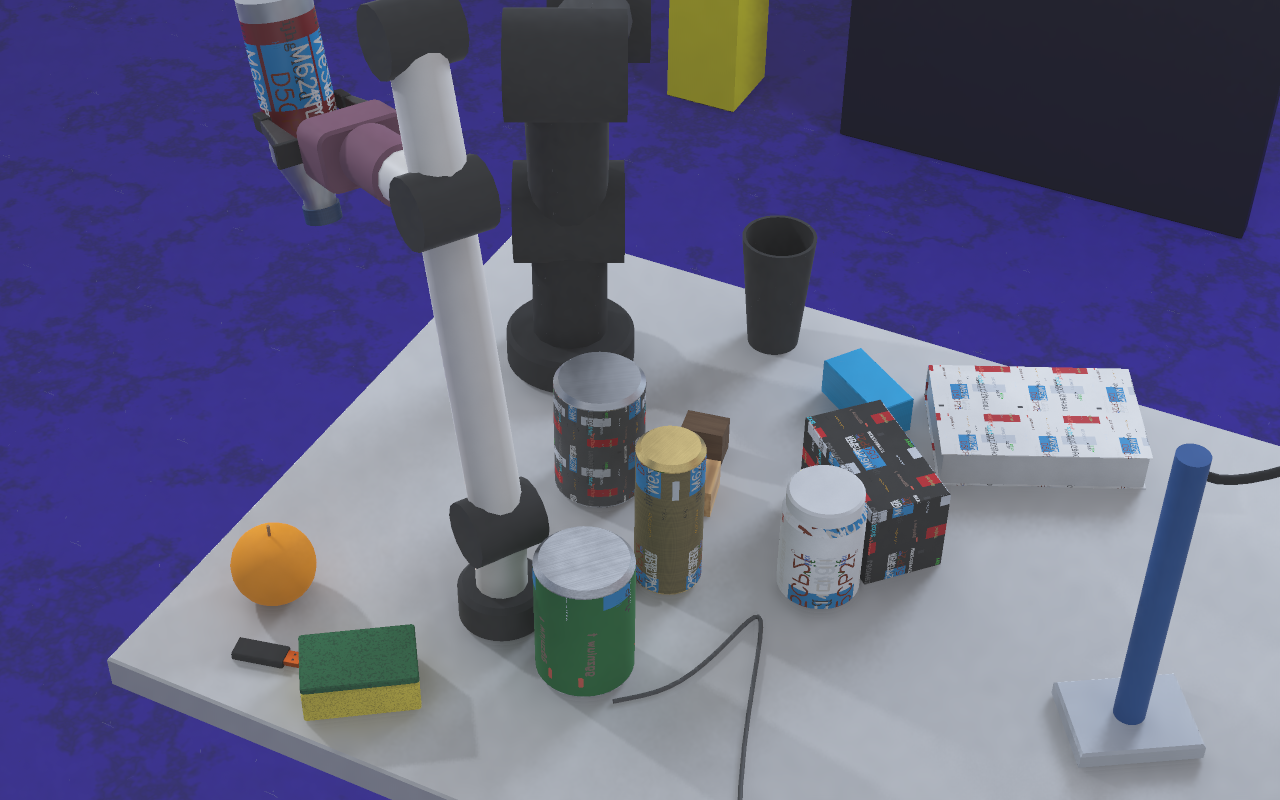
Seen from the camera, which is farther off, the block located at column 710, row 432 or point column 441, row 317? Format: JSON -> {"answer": "block located at column 710, row 432"}
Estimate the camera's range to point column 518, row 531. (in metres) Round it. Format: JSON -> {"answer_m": 1.4}
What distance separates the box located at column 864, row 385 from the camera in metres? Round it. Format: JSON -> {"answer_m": 1.7}
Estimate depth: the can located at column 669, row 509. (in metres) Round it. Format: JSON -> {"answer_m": 1.5}
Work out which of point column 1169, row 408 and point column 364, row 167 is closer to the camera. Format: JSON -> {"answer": "point column 364, row 167"}
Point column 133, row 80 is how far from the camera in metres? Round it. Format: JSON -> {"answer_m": 3.6}
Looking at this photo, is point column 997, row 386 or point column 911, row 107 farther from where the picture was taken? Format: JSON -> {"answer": "point column 911, row 107"}
